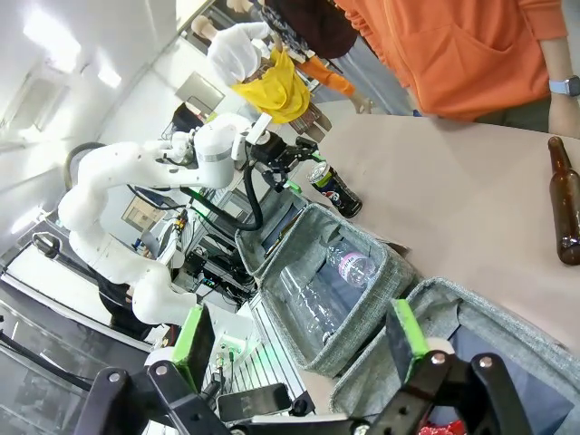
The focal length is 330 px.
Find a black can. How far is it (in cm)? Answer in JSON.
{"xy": [333, 188], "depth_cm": 68.8}
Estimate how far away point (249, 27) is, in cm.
221.4
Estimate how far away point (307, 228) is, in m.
0.70
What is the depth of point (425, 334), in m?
0.40
